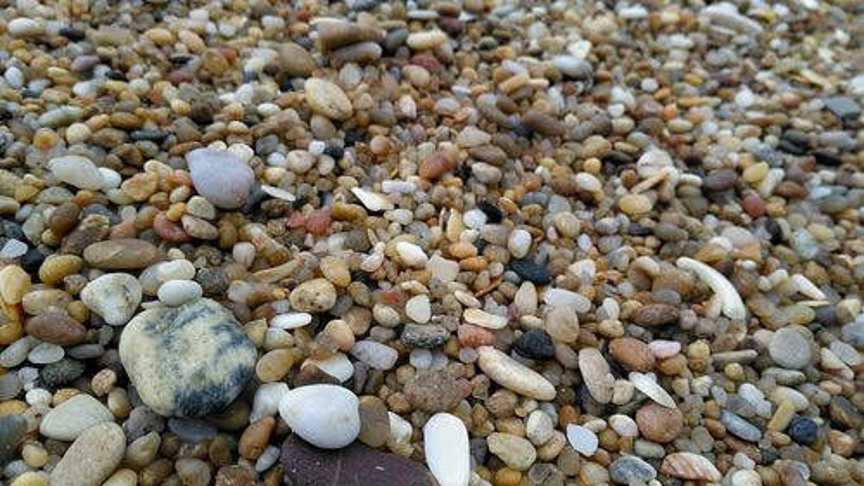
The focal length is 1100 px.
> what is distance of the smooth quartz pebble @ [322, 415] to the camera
The depth is 30.0 centimetres.
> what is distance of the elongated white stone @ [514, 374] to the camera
The depth is 33.1 centimetres.
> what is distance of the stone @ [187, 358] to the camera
The depth is 30.5 centimetres.
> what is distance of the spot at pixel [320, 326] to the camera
The depth is 33.9 centimetres.
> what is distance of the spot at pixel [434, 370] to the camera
The depth is 33.1 centimetres.
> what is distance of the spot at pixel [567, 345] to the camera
The depth is 34.5 centimetres.
